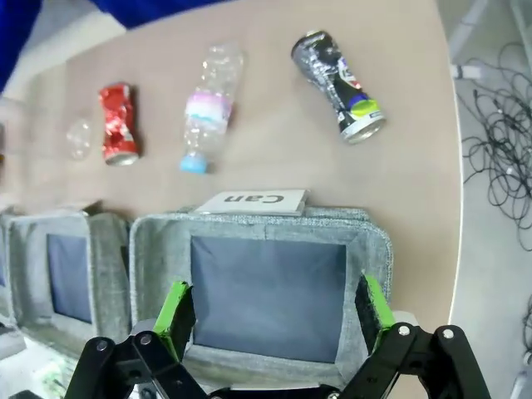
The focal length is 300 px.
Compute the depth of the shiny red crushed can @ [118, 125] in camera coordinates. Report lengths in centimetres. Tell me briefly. The shiny red crushed can @ [118, 125] sits about 39.7 cm away.
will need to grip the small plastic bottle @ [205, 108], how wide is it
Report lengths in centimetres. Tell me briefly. That'd be about 5.6 cm.
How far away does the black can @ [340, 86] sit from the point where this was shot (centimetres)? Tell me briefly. Around 30.5 cm.
